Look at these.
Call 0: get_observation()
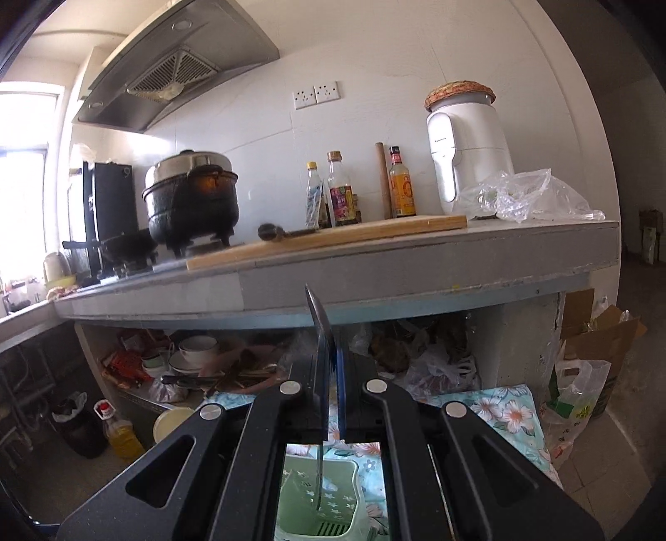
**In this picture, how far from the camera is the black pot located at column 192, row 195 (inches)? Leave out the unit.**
20.7

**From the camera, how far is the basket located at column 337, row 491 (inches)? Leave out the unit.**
6.5

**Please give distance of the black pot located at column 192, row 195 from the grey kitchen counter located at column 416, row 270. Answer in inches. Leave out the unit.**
20.6

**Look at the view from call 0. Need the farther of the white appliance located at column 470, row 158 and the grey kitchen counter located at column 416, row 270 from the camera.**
white appliance

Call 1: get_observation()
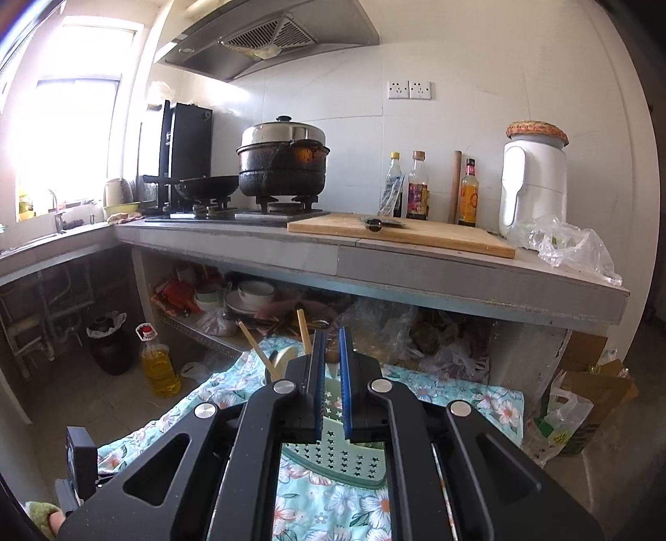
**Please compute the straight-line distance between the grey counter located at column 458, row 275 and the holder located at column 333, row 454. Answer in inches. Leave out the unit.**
12.6

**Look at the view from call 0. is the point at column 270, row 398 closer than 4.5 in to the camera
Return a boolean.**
true

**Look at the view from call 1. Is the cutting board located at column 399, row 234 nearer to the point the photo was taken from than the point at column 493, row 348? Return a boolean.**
true

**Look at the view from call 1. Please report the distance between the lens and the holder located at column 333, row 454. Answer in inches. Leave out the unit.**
10.5

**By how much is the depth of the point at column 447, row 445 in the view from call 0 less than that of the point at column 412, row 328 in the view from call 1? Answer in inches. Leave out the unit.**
27.7

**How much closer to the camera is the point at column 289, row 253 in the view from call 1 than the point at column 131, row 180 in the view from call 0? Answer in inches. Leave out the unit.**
20.7

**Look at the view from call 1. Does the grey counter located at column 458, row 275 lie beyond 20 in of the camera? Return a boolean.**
false

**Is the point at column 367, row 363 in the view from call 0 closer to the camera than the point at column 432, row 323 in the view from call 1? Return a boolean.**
true

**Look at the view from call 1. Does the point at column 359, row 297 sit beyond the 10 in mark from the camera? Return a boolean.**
true

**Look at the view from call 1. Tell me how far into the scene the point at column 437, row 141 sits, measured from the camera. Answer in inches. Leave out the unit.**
31.0

